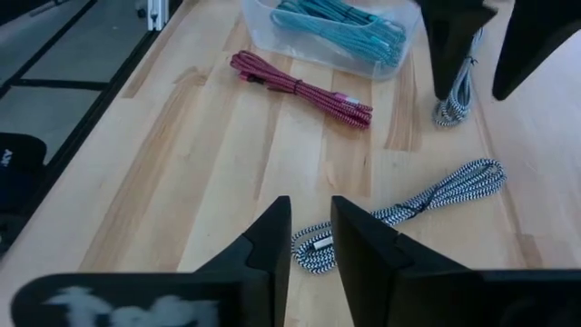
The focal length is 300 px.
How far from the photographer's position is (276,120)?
28.2 cm

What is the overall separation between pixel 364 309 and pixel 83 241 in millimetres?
236

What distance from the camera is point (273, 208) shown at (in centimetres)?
9.3

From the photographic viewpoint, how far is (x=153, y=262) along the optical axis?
213mm

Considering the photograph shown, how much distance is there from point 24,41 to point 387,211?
107.55 inches

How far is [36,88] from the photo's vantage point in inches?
66.15

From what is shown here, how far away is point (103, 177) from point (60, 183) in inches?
1.57

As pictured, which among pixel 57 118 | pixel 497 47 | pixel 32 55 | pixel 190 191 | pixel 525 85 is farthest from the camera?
pixel 32 55

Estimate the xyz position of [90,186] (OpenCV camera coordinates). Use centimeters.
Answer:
(-17.3, 2.2, 25.6)

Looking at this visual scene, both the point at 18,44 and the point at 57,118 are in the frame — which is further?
the point at 18,44

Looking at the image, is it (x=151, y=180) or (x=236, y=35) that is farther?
(x=236, y=35)

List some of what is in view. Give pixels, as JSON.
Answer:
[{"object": "black-and-white cable", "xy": [455, 95]}, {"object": "pink cable", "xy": [300, 88]}]

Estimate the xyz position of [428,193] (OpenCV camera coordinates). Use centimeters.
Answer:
(10.0, 2.4, 21.3)

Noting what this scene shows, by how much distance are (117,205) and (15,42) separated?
2601mm

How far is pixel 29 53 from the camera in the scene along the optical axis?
1903 millimetres

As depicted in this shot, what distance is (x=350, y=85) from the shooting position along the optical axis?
30.1cm

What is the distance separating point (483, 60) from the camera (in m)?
0.307

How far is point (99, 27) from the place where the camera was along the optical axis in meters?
2.043
